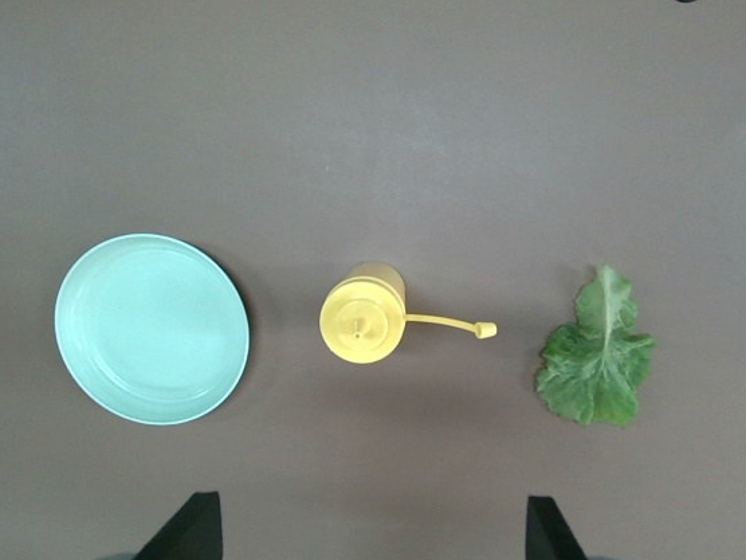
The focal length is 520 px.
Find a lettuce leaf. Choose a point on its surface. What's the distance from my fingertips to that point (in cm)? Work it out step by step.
Where the fingertips would meet: pixel (379, 508), depth ≈ 16.4 cm
Lettuce leaf: pixel (597, 353), depth ≈ 52.9 cm
Forward = object depth − fingertip depth = 52.9 − 16.4 = 36.5 cm
Right of the fingertips ≈ 19.8 cm
Down from the fingertips ≈ -2.5 cm
Total distance = √(forward² + right² + down²) = √(36.5² + 19.8² + (-2.5)²) = 41.6 cm
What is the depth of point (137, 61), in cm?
50.0
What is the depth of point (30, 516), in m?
0.594
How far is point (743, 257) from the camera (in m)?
0.528
